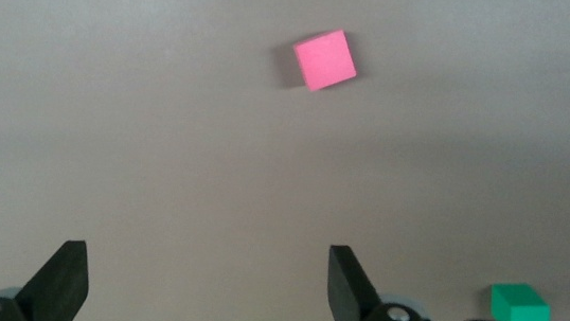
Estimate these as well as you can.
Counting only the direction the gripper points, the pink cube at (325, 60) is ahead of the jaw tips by 347 millimeters.
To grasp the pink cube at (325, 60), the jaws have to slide right.
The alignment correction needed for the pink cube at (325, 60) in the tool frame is 121 millimeters right and 95 millimeters up.
